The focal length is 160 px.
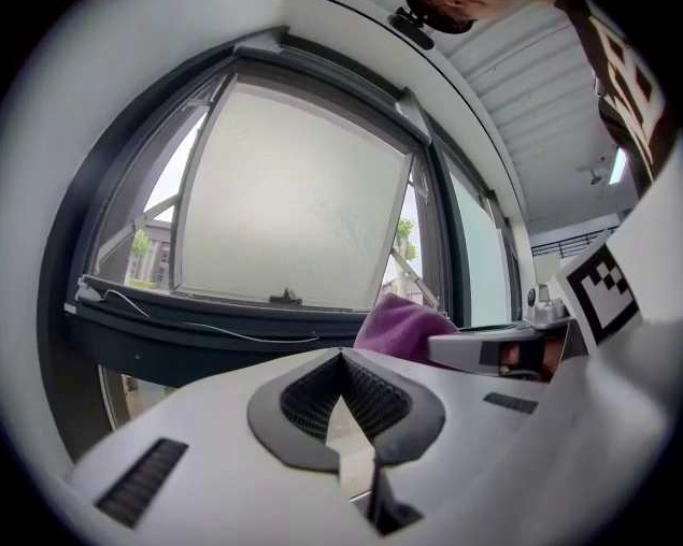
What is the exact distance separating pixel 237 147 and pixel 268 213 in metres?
0.246

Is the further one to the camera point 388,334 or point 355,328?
point 355,328

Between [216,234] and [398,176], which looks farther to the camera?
[398,176]

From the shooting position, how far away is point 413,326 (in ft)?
0.473

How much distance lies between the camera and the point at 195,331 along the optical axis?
0.149 m

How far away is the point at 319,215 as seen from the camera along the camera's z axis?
1.829ft

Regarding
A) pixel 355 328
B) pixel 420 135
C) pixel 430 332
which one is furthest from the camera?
pixel 420 135

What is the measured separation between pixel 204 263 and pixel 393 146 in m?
0.867

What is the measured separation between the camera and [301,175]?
0.497 meters

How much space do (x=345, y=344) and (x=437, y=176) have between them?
0.671 meters

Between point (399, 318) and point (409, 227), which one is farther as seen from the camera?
point (409, 227)

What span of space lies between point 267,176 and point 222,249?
276 millimetres

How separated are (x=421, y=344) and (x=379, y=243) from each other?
58.6 cm

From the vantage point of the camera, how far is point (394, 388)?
0.063 meters

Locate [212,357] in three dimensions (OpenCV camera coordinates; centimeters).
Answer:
(-16.8, 11.1, 16.5)

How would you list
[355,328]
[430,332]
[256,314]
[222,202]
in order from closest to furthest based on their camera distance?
[430,332], [256,314], [355,328], [222,202]

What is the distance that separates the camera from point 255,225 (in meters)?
0.474

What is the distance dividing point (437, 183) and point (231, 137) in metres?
0.736

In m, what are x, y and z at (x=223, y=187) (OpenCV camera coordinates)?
(-0.367, -0.266, 0.403)

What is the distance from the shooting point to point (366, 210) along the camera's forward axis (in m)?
0.629

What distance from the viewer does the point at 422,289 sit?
52.5cm

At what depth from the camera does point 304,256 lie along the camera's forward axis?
56.6 centimetres

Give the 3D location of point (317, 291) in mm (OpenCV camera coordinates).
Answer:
(-90, 72, 613)
